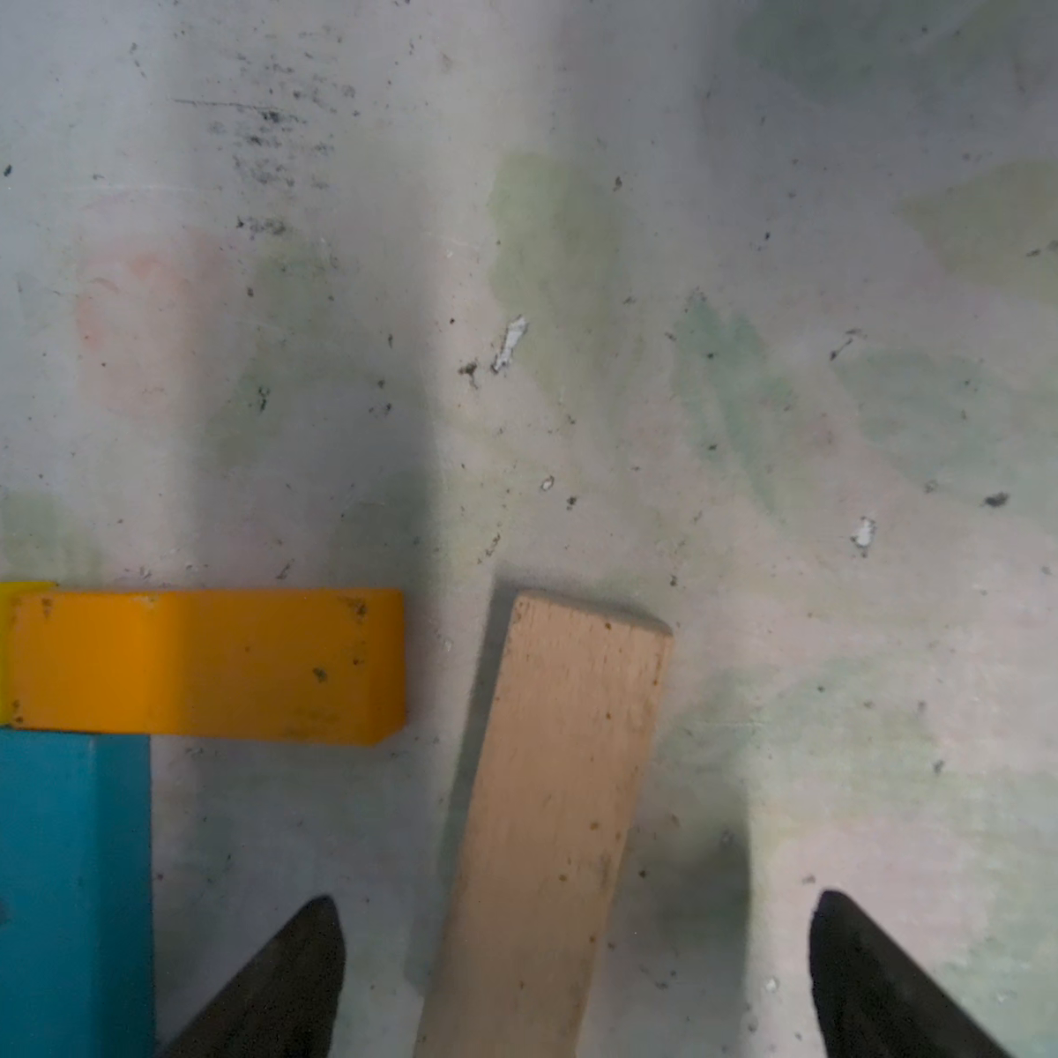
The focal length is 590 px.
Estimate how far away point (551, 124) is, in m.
0.119
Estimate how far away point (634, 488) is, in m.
0.118
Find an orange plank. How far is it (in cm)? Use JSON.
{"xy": [286, 666], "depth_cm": 11.7}
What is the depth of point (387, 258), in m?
0.125
